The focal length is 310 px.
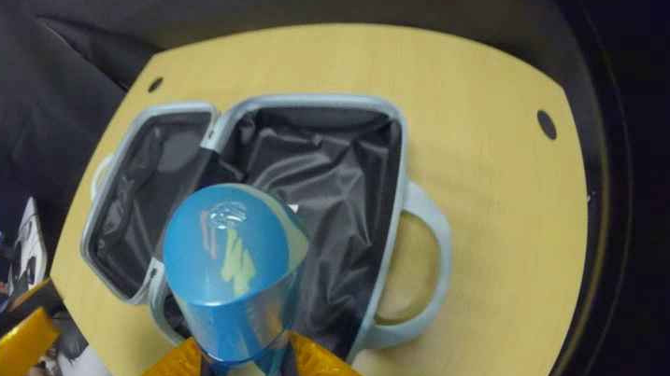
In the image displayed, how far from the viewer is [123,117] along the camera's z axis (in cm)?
60.1

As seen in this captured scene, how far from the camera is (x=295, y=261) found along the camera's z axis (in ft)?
0.218

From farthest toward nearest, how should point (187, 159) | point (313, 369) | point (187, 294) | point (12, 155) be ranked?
1. point (12, 155)
2. point (187, 159)
3. point (313, 369)
4. point (187, 294)

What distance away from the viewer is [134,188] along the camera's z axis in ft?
1.417

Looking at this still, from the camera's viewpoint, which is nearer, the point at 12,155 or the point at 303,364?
the point at 303,364

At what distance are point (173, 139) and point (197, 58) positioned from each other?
257 millimetres

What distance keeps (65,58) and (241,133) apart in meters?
0.556

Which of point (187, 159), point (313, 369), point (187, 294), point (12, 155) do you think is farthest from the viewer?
point (12, 155)

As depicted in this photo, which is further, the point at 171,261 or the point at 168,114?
the point at 168,114

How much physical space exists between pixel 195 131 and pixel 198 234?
0.442 m

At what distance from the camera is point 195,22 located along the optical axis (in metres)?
0.531

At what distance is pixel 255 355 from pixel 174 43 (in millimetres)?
729

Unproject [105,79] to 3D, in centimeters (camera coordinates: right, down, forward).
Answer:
(-54.1, -33.9, 57.0)

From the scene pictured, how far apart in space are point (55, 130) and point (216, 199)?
99.9cm

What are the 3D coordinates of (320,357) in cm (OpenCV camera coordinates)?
(-0.1, 7.4, 10.3)

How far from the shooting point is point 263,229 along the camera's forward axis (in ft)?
0.218

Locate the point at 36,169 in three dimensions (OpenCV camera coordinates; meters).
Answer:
(-1.064, -0.124, 0.730)

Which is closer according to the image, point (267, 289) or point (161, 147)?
point (267, 289)

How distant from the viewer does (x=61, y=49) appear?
42.7 centimetres

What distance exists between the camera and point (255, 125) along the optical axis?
40.3 cm

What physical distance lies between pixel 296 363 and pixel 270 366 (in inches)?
0.43

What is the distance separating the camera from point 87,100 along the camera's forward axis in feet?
1.973

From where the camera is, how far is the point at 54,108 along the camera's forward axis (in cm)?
56.6
